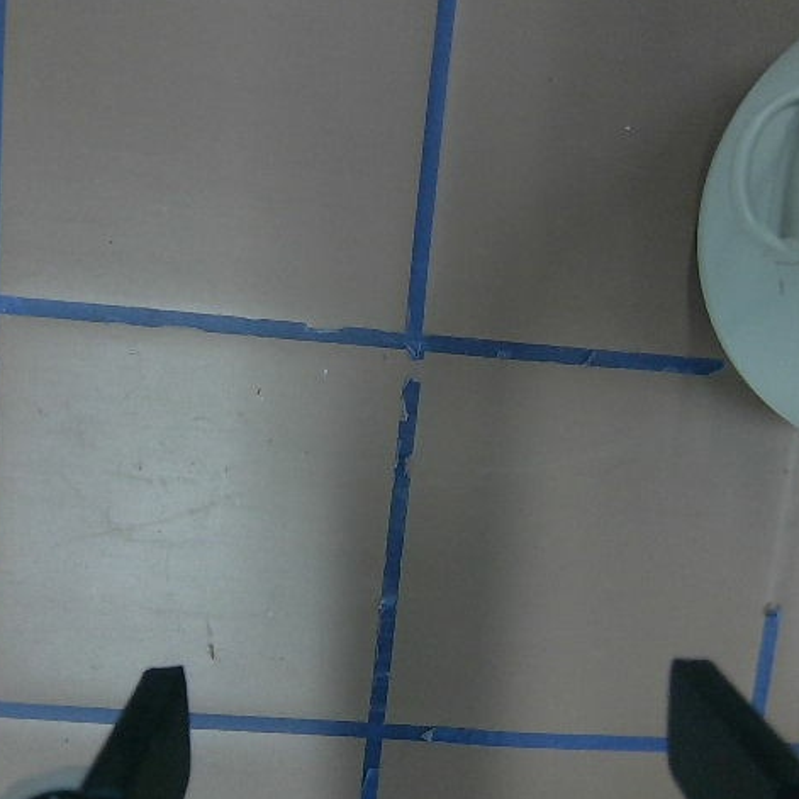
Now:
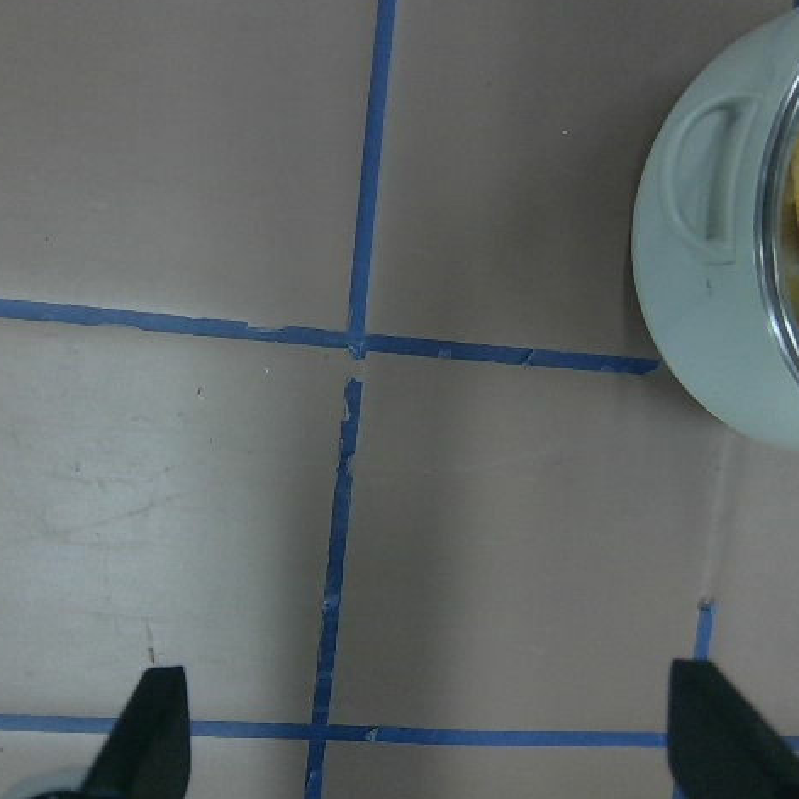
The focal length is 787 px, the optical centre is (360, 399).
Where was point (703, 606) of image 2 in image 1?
[768, 611]
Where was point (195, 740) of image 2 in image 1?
[250, 737]
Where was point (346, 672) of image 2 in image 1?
[403, 672]
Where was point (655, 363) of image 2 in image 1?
[720, 364]
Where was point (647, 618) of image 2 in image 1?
[709, 623]
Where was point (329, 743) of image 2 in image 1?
[386, 742]
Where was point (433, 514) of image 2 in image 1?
[491, 516]
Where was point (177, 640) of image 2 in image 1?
[236, 636]
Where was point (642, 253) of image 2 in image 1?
[708, 252]
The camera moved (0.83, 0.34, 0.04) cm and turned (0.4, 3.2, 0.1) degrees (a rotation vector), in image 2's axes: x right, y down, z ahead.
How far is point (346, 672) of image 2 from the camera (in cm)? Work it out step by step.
In image 1: (403, 672)
Lens distortion: small
With the camera's turn undone = (403, 672) rotated by (-0.4, -3.2, -0.1) degrees = (360, 678)
Parallax in x = 360 - 346 = 14 px
Pixels from centre = 360 - 360 = 0 px
Depth = (focal length * move right - pixels from centre * move ahead) / parallax = (787 * 0.83 - 0 * 0.04) / 14 = (653.21 - 0) / 14 = 653.21 / 14 = 46.7 cm
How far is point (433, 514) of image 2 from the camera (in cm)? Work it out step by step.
In image 1: (491, 516)
Lens distortion: small
With the camera's turn undone = (491, 516) rotated by (-0.4, -3.2, -0.1) degrees = (447, 521)
Parallax in x = 447 - 433 = 14 px
Pixels from centre = 447 - 360 = 87 px
Depth = (focal length * move right - pixels from centre * move ahead) / parallax = (787 * 0.83 - 87 * 0.04) / 14 = (653.21 - 3.48) / 14 = 649.73 / 14 = 46.4 cm
